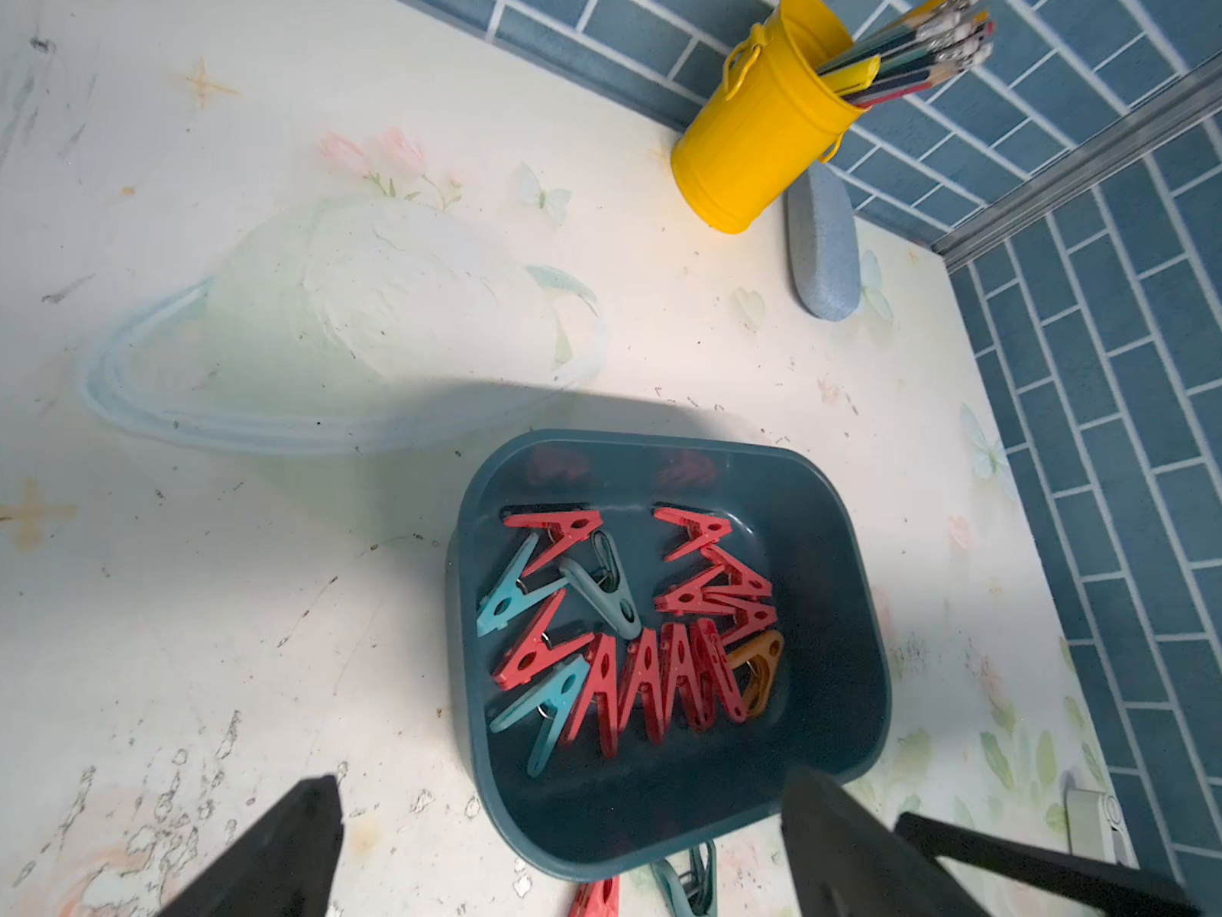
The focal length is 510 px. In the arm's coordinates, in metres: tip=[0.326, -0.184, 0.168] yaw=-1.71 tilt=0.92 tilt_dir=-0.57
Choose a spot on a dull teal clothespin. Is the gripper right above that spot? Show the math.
Dull teal clothespin: pixel (554, 695)
Where the gripper would land: (390, 720)
Offset right in the image ~ 0.074 m
Offset up in the image ~ 0.008 m
Image right, in the arm's axes = (cos(yaw), sin(yaw)) = (cos(-1.71), sin(-1.71)) = (-0.139, -0.990)
Image up, in the arm's axes = (-sin(yaw), cos(yaw)) = (0.990, -0.139)
Move = offset right * image right + offset up * image up = 0.074 * (-0.139, -0.990) + 0.008 * (0.990, -0.139) = (-0.002, -0.074) m
Goal = tip + move = (0.326, -0.184) + (-0.002, -0.074) = (0.324, -0.258) m
Distance to move = sqrt((-0.002)**2 + (-0.074)**2) = 0.074 m
Lined up (within 0.02 m)? 0.074 >= 0.02, so no
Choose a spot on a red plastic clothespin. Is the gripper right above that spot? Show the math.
Red plastic clothespin: pixel (569, 526)
Where the gripper would land: (390, 720)
Offset right in the image ~ 0.081 m
Offset up in the image ~ 0.087 m
Image right, in the arm's axes = (cos(yaw), sin(yaw)) = (cos(-1.71), sin(-1.71)) = (-0.139, -0.990)
Image up, in the arm's axes = (-sin(yaw), cos(yaw)) = (0.990, -0.139)
Move = offset right * image right + offset up * image up = 0.081 * (-0.139, -0.990) + 0.087 * (0.990, -0.139) = (0.075, -0.092) m
Goal = tip + move = (0.326, -0.184) + (0.075, -0.092) = (0.401, -0.276) m
Distance to move = sqrt(0.075**2 + (-0.092)**2) = 0.119 m
Lined up (within 0.02 m)? 0.119 >= 0.02, so no
